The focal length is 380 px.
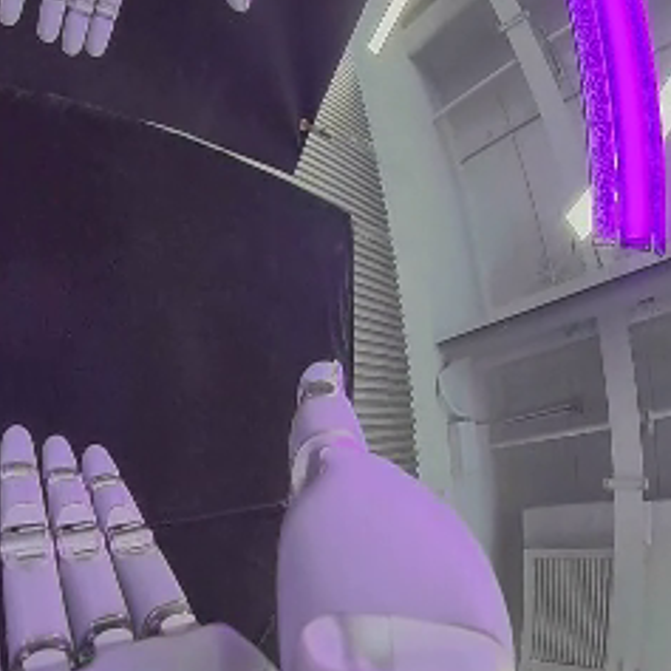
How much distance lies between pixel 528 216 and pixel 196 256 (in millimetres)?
2063

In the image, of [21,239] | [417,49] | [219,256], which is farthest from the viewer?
[417,49]

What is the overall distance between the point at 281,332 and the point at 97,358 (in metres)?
0.521

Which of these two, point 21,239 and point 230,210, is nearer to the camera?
point 21,239

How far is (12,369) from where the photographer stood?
574mm

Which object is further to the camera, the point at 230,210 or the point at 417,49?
the point at 417,49

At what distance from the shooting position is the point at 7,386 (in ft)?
1.842

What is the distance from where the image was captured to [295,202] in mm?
1200

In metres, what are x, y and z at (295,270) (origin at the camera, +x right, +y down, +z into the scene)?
(-0.116, -0.157, 1.163)

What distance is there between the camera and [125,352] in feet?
2.505

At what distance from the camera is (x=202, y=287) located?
3.036 ft

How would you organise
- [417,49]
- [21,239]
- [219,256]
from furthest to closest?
1. [417,49]
2. [219,256]
3. [21,239]

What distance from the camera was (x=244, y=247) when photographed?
1035 mm

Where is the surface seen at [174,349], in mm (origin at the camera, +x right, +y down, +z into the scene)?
(-376, 22, 849)

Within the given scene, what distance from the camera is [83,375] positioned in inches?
26.99

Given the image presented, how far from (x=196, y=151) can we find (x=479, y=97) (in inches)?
86.19

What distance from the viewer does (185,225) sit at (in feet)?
2.980

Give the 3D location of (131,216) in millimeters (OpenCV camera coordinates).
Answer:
(-461, -240, 804)

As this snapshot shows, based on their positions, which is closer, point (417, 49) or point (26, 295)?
point (26, 295)

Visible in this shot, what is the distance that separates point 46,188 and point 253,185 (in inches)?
22.64

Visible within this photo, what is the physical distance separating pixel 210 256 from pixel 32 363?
49.5cm

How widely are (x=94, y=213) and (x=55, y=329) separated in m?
0.237

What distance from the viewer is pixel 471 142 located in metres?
2.498
